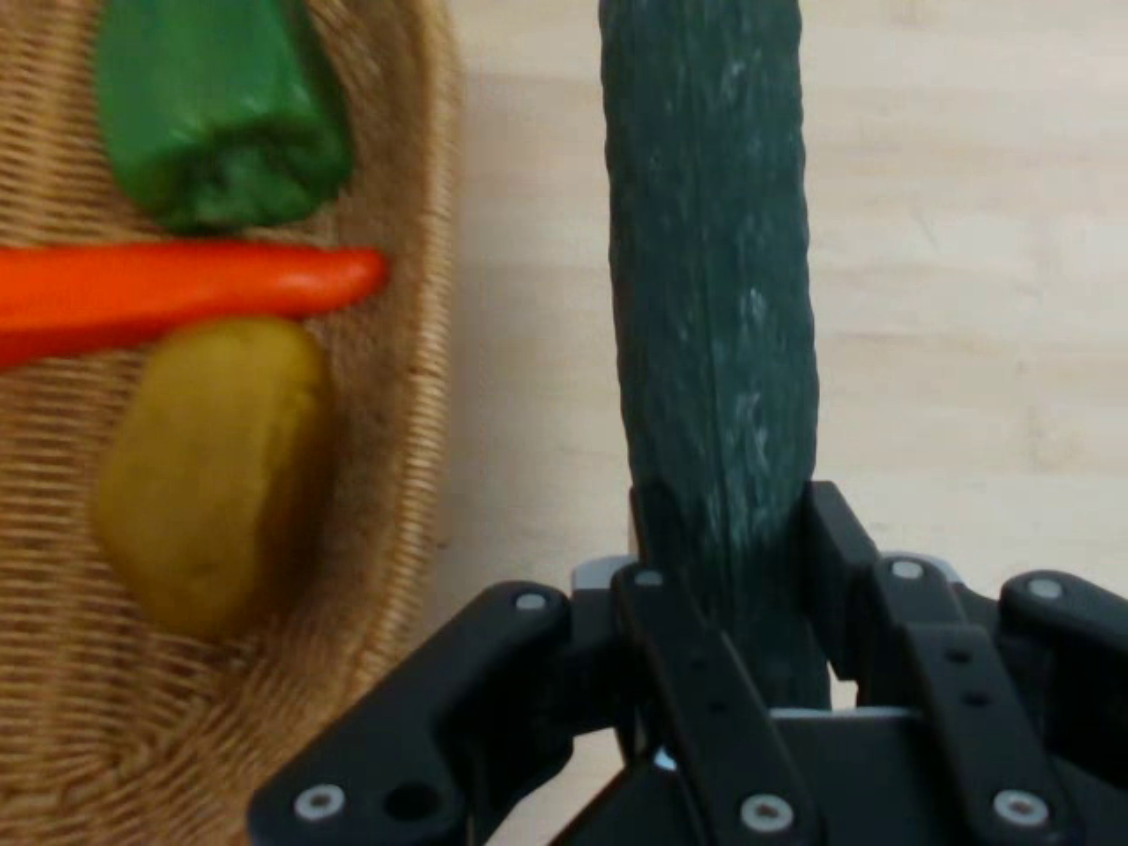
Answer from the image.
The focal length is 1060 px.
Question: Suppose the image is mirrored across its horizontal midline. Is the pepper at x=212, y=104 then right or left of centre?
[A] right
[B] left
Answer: B

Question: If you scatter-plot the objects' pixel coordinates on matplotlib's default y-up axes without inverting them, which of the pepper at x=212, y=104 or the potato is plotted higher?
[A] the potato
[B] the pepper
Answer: A

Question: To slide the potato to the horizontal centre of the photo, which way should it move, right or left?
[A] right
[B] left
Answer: A

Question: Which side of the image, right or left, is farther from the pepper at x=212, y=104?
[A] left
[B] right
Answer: B

